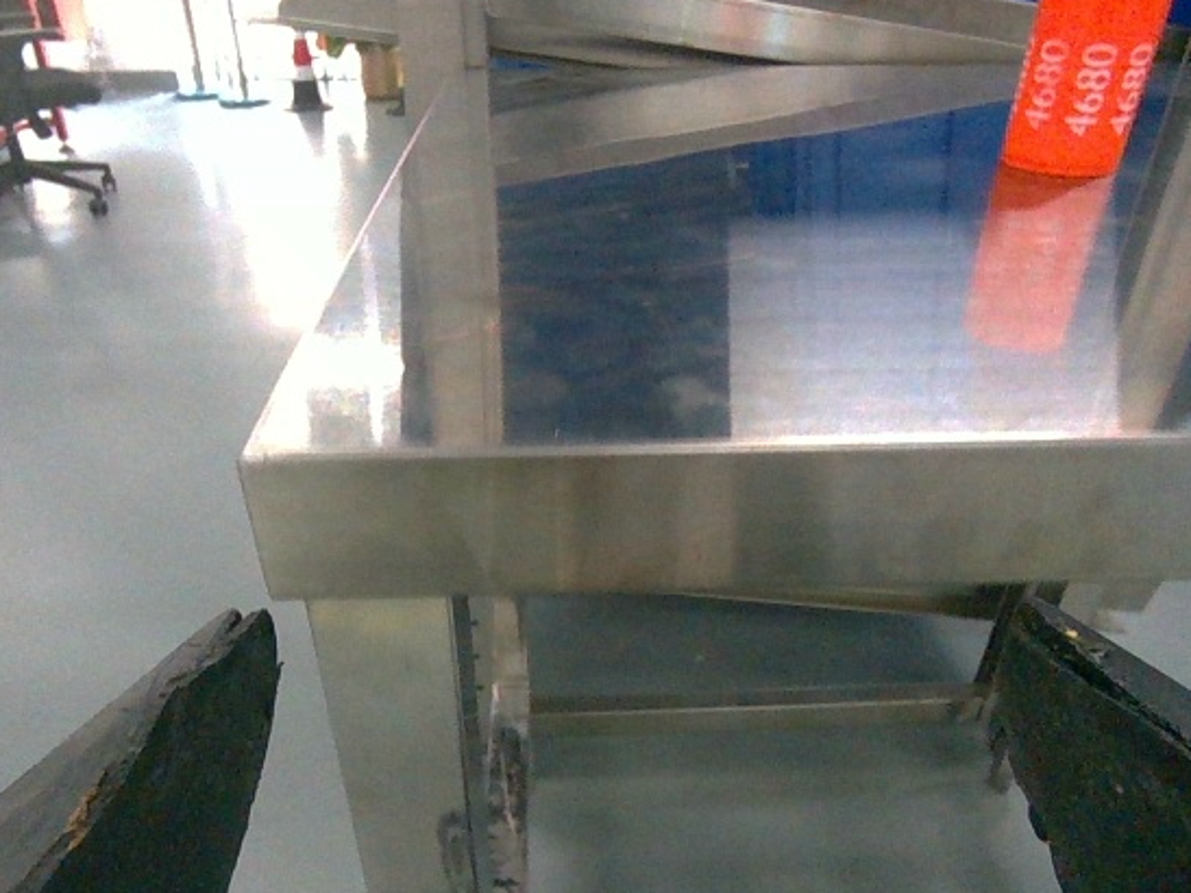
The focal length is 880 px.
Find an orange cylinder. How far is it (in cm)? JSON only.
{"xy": [1107, 1], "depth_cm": 33.6}
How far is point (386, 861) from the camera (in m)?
0.271
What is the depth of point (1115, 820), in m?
0.079
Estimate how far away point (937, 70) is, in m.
0.645
